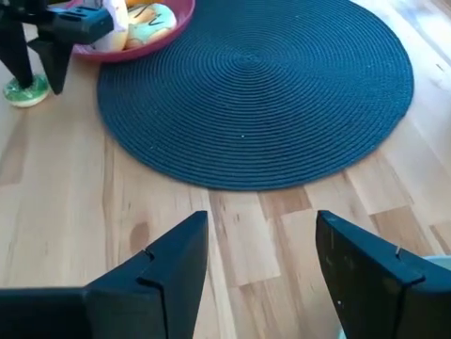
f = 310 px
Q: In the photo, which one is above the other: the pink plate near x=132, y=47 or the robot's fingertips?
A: the pink plate near x=132, y=47
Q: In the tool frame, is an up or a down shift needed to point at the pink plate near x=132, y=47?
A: up
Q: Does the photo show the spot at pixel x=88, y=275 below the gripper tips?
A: yes
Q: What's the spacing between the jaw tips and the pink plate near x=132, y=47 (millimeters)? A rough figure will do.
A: 347
